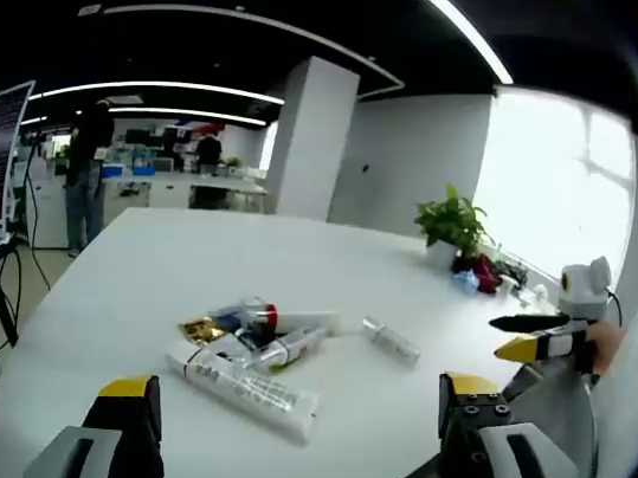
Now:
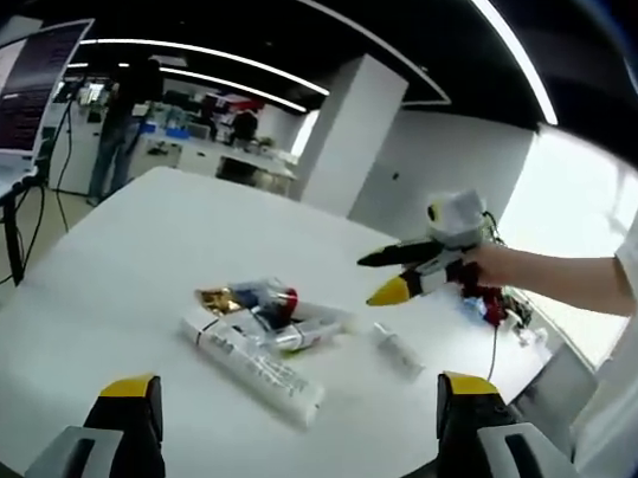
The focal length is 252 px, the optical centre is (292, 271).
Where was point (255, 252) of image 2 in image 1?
[232, 275]
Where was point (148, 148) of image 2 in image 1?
[119, 191]
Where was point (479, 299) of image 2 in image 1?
[470, 272]
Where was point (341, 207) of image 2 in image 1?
[318, 212]
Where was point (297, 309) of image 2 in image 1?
[279, 323]
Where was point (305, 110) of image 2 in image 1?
[265, 123]
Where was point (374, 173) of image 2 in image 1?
[344, 171]
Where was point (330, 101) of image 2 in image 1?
[287, 109]
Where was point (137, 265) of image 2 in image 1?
[120, 310]
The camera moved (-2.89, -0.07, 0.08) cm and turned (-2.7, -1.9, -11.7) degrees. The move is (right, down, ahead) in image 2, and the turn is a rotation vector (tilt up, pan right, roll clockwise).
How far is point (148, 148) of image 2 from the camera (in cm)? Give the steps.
Same point in image 1: (119, 191)
Lens distortion: too large to triangulate
Estimated depth ~ 374.0 cm
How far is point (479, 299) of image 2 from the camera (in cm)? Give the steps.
Same point in image 1: (470, 272)
Lens distortion: too large to triangulate
Estimated depth ~ 75.1 cm
